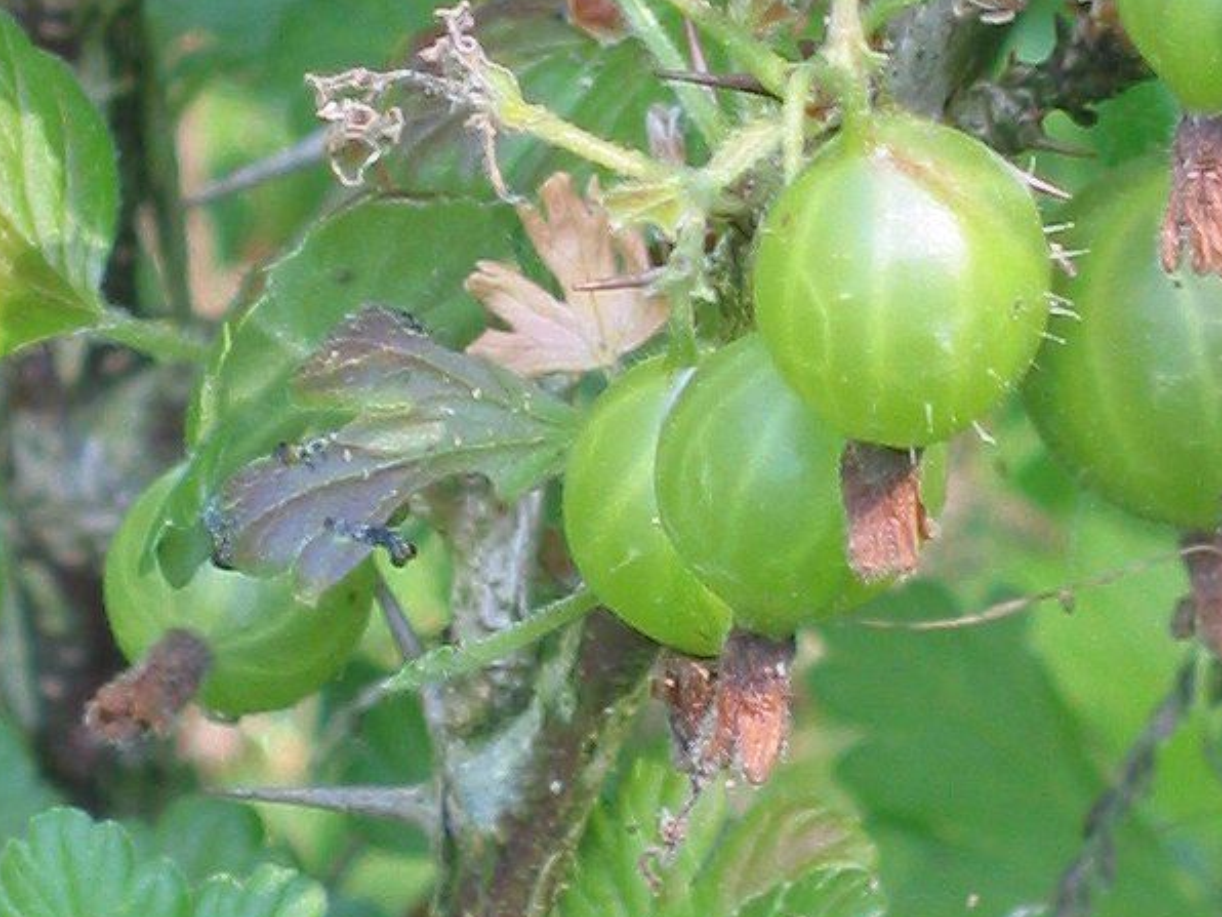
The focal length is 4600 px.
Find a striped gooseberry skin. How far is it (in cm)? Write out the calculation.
Position in the image: (1186, 360)
Edge pixels: (1163, 163), (1198, 528)
Span in pixels = √((1198 - 1163)² + (528 - 163)²) = 367 px
Physical span ≈ 1.8 cm
Depth = focal length · physical span / span in pixels = 4600 · 1.8 / 367 = 22.6 cm
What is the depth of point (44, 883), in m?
0.243
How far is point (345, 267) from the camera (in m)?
0.248
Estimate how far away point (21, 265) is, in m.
0.255
